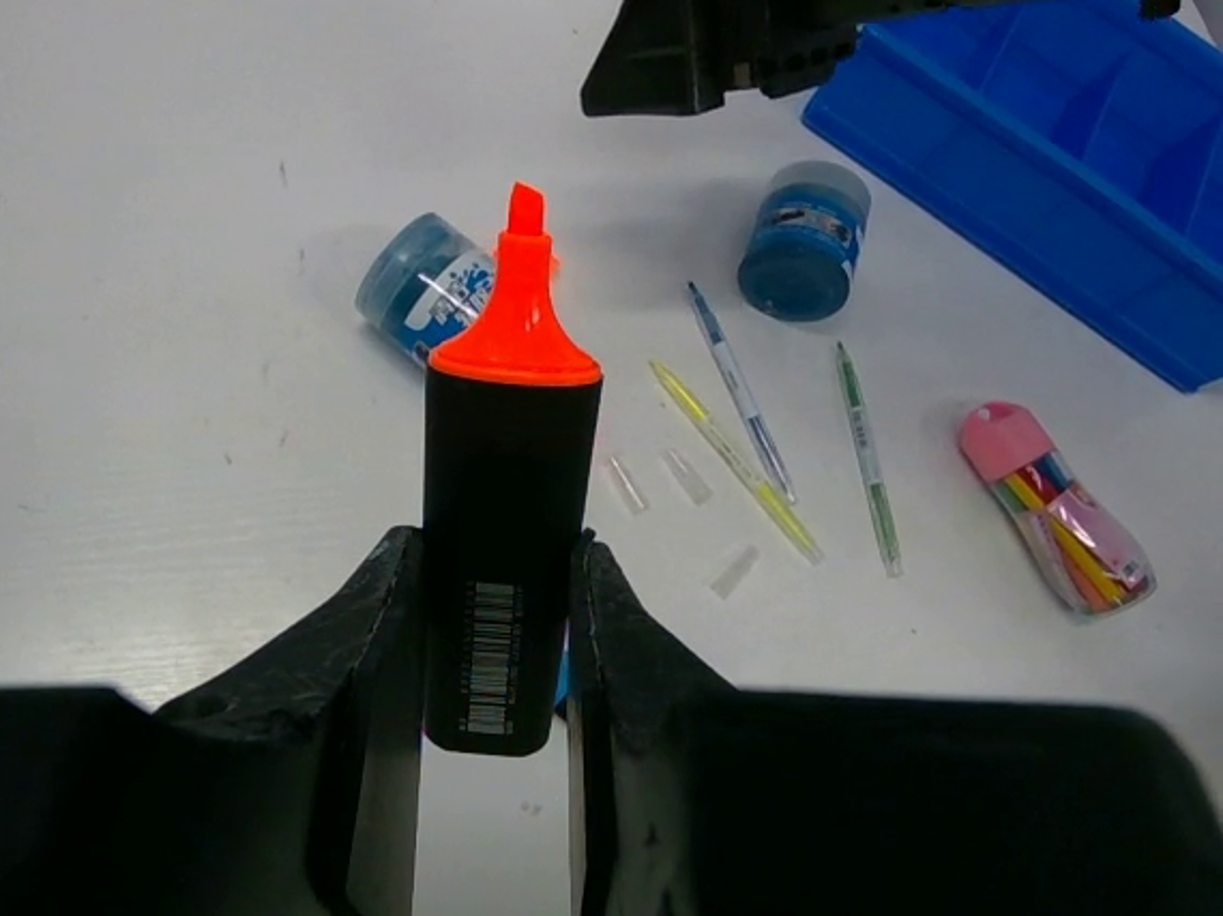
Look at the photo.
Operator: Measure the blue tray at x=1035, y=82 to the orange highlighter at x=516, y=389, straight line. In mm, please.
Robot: As the crow flies, the blue tray at x=1035, y=82 to the orange highlighter at x=516, y=389 is 698 mm.
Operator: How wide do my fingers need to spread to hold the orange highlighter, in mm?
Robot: The width across the orange highlighter works out to 26 mm.
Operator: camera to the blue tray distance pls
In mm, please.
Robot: Relative to the camera, the blue tray sits at a depth of 638 mm.
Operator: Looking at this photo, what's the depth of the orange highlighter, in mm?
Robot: The orange highlighter has a depth from the camera of 127 mm.
